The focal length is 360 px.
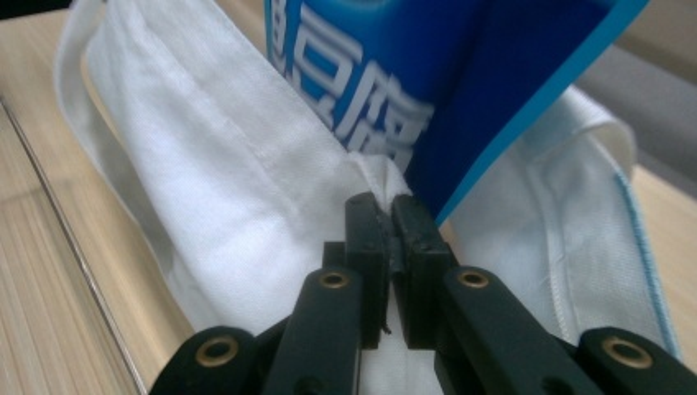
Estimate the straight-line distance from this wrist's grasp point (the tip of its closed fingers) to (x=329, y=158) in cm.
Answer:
3.5

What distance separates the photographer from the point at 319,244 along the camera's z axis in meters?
0.15

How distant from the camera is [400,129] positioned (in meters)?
0.13

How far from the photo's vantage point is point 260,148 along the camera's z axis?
6.03 inches

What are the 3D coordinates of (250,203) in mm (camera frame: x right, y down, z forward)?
(-43, 3, 160)

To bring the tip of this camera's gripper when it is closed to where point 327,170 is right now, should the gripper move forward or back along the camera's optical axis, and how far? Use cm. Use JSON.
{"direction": "forward", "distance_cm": 2.3}

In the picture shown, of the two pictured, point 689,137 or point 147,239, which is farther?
point 689,137

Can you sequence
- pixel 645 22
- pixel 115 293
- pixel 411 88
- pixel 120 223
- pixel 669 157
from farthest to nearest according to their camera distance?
pixel 669 157 > pixel 645 22 > pixel 120 223 > pixel 115 293 > pixel 411 88

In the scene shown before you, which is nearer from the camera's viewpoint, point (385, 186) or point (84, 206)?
point (385, 186)

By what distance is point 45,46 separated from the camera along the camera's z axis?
0.39 metres

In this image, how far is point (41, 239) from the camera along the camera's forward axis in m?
0.25

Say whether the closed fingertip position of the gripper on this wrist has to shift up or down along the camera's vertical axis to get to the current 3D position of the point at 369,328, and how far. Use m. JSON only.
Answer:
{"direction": "down", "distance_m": 0.022}

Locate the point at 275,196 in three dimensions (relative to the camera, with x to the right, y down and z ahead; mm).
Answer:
(-31, 0, 156)

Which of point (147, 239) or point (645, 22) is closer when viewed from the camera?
point (147, 239)

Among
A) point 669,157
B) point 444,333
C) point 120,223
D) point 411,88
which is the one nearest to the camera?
point 444,333

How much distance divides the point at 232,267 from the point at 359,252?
0.09m

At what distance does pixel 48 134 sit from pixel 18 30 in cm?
19.7

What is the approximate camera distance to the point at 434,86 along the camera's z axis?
112 millimetres

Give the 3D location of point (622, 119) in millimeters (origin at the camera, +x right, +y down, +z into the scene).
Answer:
(987, -280, 1274)

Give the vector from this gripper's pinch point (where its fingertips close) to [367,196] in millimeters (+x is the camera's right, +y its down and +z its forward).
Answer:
(-3, -7, 2)

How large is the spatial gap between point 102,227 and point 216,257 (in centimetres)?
15.4

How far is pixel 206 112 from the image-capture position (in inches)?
6.33

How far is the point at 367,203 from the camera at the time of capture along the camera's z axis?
107 mm

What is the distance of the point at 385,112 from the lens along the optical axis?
0.416ft

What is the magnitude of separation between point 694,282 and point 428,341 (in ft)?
1.04

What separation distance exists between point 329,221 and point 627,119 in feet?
5.08

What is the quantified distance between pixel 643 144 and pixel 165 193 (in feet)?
4.95
